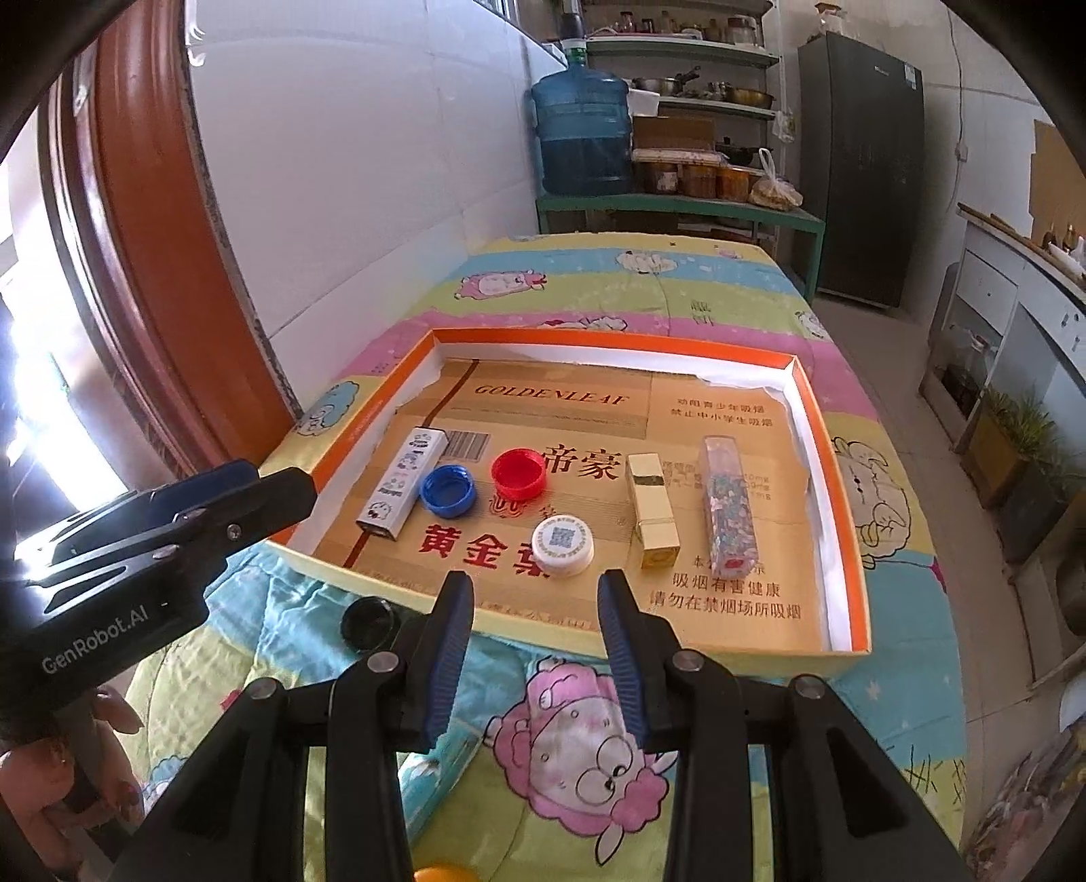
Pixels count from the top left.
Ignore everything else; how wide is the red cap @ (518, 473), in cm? 3.0 cm.
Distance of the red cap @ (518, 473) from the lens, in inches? 9.3 in.
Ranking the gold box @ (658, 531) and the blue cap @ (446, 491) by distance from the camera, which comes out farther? The blue cap.
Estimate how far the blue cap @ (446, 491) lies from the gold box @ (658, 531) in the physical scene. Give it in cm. 11.9 cm.
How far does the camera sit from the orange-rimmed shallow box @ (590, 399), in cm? 28.8 cm.
